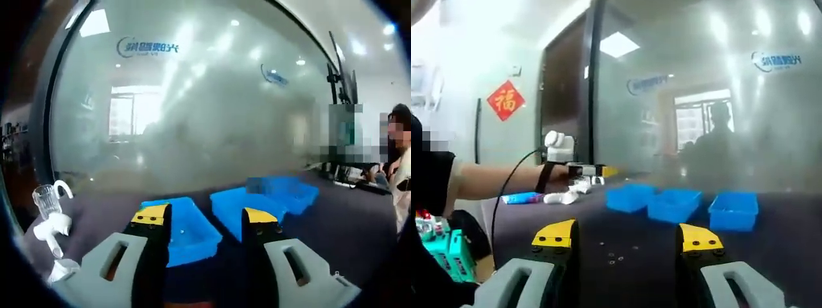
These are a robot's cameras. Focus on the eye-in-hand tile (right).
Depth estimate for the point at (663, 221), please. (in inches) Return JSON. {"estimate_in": 16.5}
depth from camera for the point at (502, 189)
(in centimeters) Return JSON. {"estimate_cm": 31.1}
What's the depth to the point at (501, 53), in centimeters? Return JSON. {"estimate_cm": 135.0}
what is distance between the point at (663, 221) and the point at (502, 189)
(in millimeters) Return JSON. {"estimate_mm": 401}
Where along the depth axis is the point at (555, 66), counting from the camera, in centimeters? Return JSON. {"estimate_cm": 158.1}
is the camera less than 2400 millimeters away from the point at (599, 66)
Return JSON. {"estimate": true}
